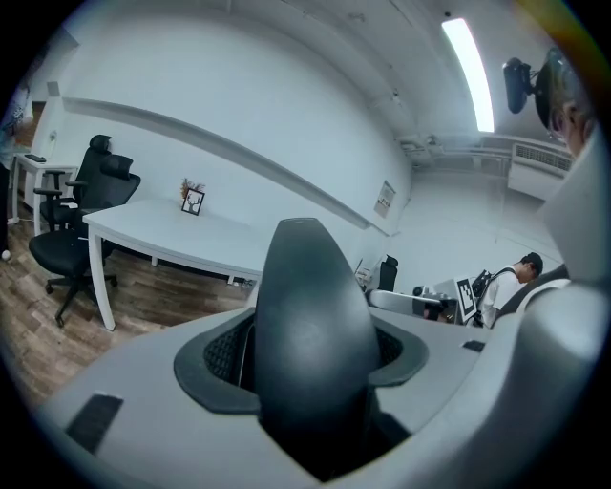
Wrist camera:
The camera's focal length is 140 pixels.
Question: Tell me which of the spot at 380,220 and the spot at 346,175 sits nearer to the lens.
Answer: spot at 346,175

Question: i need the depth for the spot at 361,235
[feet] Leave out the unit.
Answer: 7.4

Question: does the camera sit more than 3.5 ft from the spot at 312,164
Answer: yes

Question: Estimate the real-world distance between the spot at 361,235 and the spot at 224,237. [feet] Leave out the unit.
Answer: 6.5

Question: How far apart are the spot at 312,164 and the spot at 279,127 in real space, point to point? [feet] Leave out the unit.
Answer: 1.6

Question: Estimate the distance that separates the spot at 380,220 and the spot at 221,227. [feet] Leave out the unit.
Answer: 7.2

